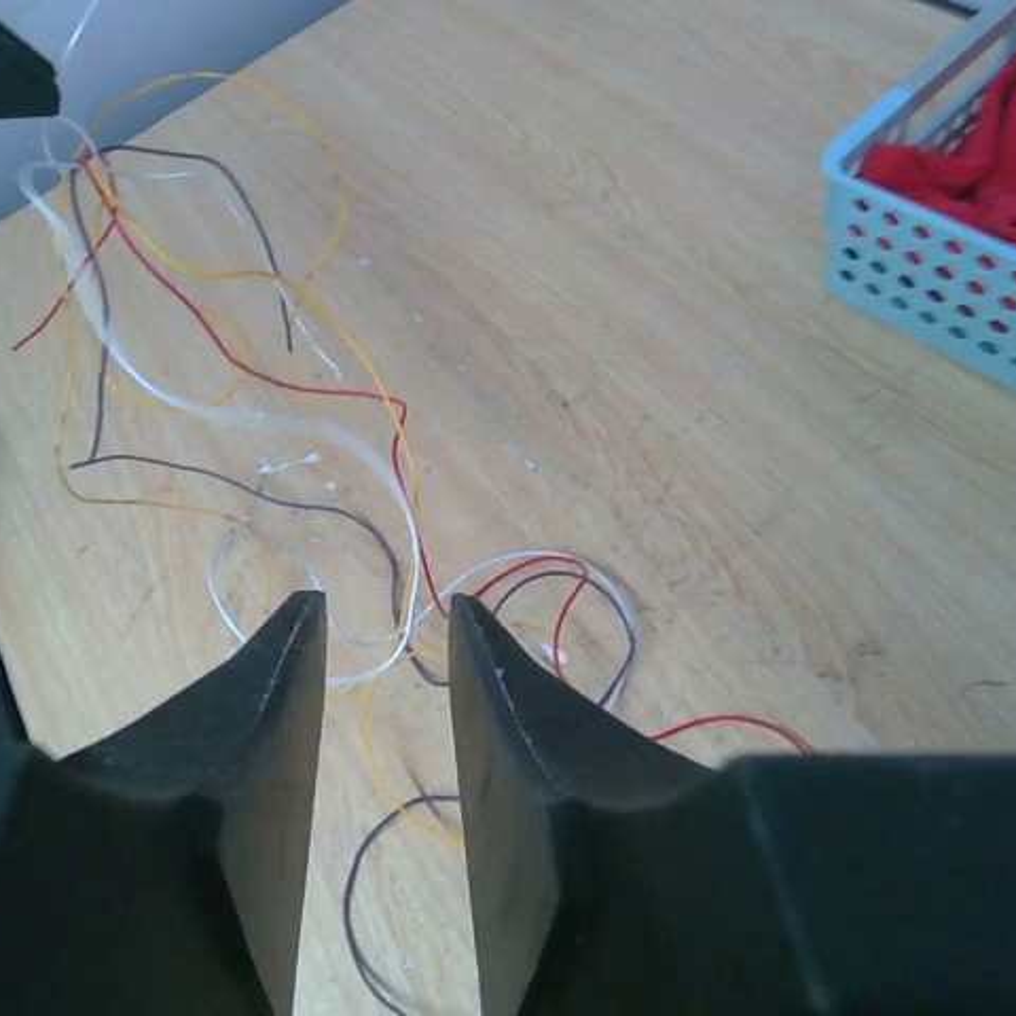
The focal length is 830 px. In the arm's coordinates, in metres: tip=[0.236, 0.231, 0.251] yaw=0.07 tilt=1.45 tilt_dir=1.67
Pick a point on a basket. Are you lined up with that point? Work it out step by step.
Basket: pixel (978, 297)
Going straight down, the gripper lands at: (560, 855)
Error right in the picture ≈ 0.211 m
Error up in the picture ≈ 0.208 m
Picture right, in the arm's axes = (cos(yaw), sin(yaw)) = (cos(0.07), sin(0.07)) = (0.998, 0.070)
Picture up, in the arm's axes = (-sin(yaw), cos(yaw)) = (-0.070, 0.998)
Move = error right · picture right + error up · picture up = 0.211 · (0.998, 0.070) + 0.208 · (-0.070, 0.998) = (0.196, 0.222) m
Target = tip + move = (0.236, 0.231) + (0.196, 0.222) = (0.432, 0.453) m
Distance to move = √(0.196² + 0.222²) = 0.296 m
Lined up (within 0.02 m)? 0.296 ≥ 0.02, so no
